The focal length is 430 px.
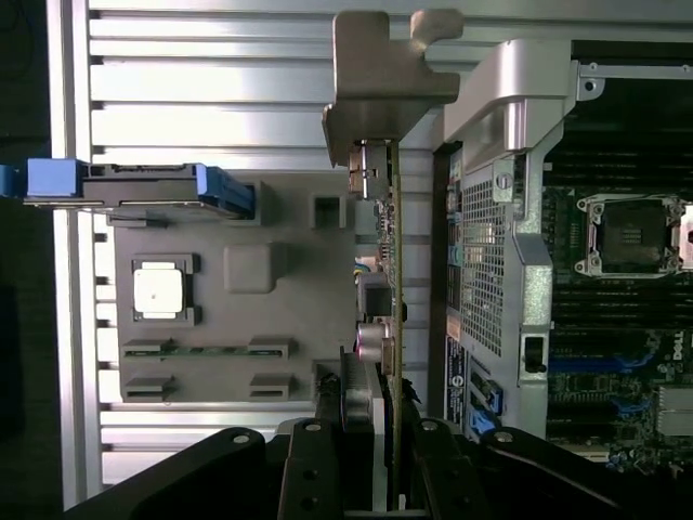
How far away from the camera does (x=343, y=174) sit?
385 millimetres

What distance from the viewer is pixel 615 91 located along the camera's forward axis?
24.6 centimetres

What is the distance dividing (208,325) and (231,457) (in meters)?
0.313

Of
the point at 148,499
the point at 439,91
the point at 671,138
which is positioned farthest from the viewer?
the point at 671,138

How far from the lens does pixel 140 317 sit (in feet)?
1.230

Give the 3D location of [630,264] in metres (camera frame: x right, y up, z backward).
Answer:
(0.255, 0.000, -0.378)

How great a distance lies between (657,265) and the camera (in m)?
0.378

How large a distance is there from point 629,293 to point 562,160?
0.134m

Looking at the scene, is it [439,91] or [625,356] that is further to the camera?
[625,356]

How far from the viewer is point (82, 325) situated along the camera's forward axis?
1.291 ft

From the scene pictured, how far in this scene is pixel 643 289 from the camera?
0.379 meters

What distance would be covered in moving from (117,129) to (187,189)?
0.210 m

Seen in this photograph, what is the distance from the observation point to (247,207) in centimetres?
33.3

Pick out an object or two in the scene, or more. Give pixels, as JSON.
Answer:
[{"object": "gpu", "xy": [392, 272]}]

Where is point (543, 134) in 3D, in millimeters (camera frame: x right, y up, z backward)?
(106, 70, -227)

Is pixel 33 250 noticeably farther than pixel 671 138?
Yes

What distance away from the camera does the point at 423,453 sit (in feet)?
0.313

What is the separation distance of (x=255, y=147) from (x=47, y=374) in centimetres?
129.3
